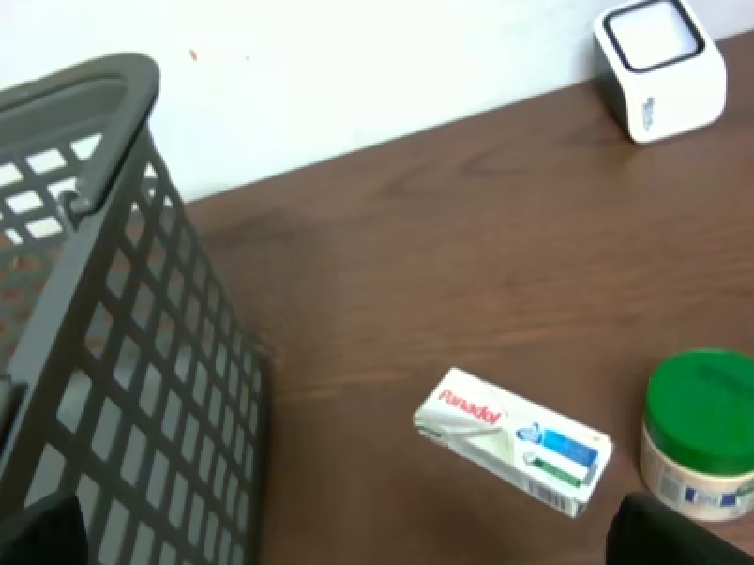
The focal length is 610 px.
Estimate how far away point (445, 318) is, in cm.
51.4
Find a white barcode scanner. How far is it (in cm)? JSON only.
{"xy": [663, 66], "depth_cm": 54.4}
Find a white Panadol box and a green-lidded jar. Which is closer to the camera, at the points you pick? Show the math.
White Panadol box: pixel (516, 438), depth: about 39.0 cm
Green-lidded jar: pixel (715, 412), depth: about 30.7 cm
Compare the depths: 30.7 < 39.0
Closer to the camera: green-lidded jar
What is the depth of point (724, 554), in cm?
7.1
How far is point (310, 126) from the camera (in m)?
0.70
